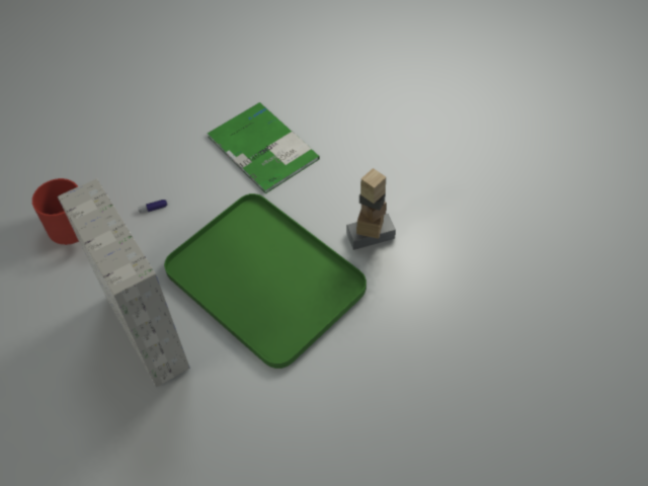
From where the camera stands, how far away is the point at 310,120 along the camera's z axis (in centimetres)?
157.5

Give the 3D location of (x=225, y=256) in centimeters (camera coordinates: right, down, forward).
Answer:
(-17.0, 2.4, 139.2)

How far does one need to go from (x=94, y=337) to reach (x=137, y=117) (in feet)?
1.606

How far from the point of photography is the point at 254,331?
1.306 metres

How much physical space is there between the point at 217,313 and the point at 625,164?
794 millimetres

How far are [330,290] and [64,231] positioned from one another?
18.51 inches

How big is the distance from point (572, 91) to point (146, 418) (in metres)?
1.022

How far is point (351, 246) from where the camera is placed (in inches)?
55.09

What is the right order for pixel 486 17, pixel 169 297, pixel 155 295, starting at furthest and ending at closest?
pixel 486 17 > pixel 169 297 > pixel 155 295

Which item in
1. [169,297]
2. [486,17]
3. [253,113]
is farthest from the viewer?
[486,17]

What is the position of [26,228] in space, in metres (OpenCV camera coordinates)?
(-0.532, -0.026, 1.443)

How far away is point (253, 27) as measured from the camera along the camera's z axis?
1737 mm

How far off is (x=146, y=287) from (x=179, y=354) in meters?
0.203

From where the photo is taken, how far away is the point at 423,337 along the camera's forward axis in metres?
1.295

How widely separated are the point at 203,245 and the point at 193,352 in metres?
0.207

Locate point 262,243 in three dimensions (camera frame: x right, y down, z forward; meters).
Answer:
(-0.107, 0.001, 1.406)

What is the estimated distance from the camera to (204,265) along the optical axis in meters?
1.383

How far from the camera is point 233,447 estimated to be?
1199 mm

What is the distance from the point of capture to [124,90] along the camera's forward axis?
1.638 meters

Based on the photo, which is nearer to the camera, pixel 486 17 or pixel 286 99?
pixel 286 99

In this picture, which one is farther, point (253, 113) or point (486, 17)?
point (486, 17)

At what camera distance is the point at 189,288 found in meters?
1.358

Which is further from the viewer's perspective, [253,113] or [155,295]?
[253,113]
